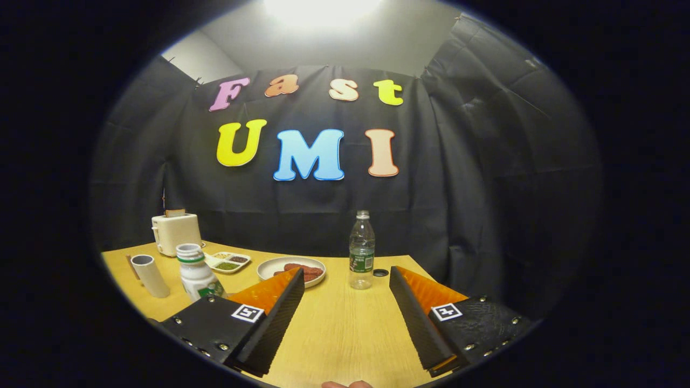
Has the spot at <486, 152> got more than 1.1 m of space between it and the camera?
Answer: no
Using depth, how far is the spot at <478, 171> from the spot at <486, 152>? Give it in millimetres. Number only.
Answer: 108
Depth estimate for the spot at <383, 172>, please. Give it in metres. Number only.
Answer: 0.838
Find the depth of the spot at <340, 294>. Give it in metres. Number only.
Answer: 0.374
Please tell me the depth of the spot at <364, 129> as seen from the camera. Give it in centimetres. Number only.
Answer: 84.2
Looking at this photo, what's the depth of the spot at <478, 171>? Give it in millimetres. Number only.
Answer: 621
